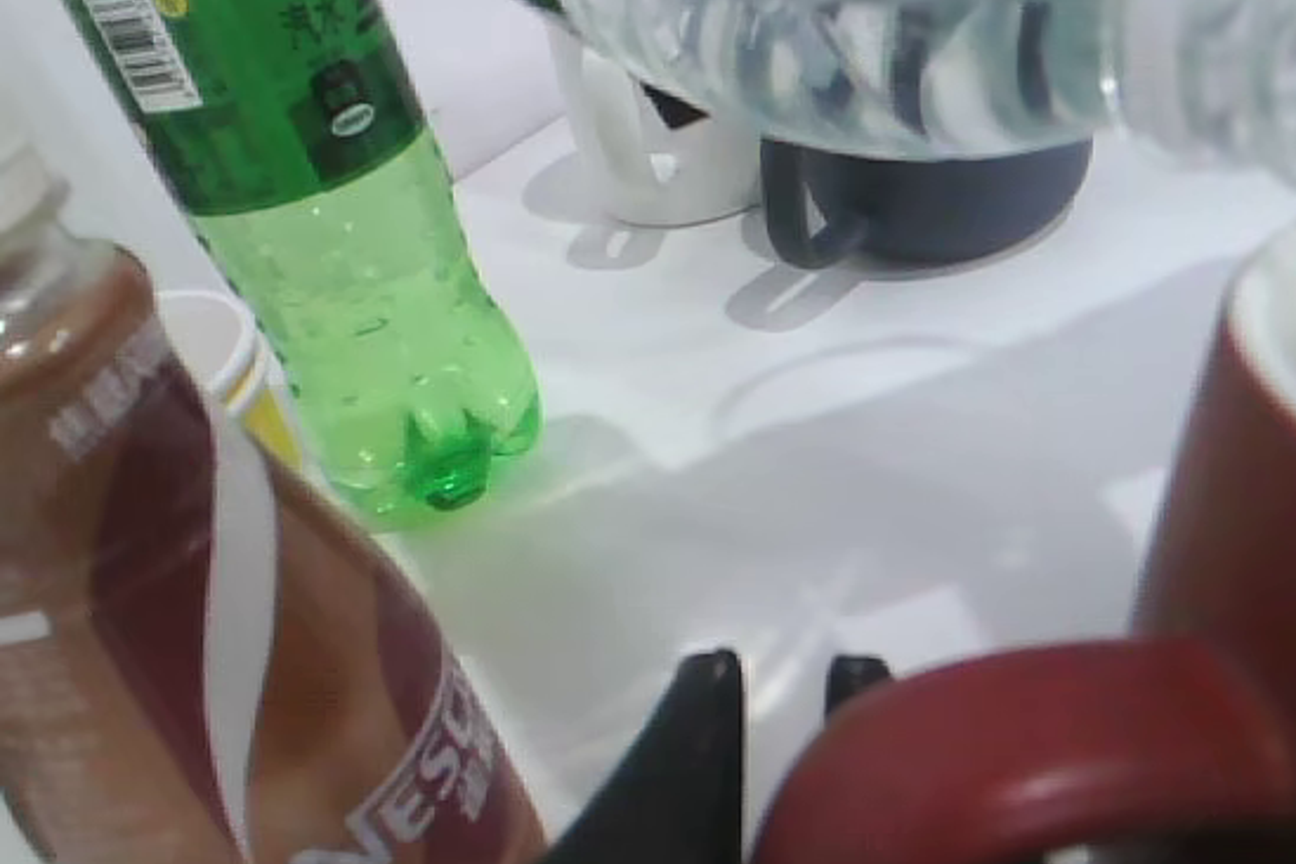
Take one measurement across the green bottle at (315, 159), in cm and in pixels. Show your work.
True size ≈ 5.5 cm
Endpoints: (196, 225), (415, 105)
Apparent size = sqrt((415 - 196)^2 + (225 - 105)^2) = 250 px
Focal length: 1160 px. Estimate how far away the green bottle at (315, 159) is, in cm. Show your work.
Distance = focal length * true size / apparent size = 1160 * 5.5 / 250 = 25.5 cm
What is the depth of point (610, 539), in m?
0.286
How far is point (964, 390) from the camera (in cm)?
30.3
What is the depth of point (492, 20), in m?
0.511
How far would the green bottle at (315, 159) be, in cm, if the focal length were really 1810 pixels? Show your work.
Distance = focal length * true size / apparent size = 1810 * 5.5 / 250 = 39.8 cm
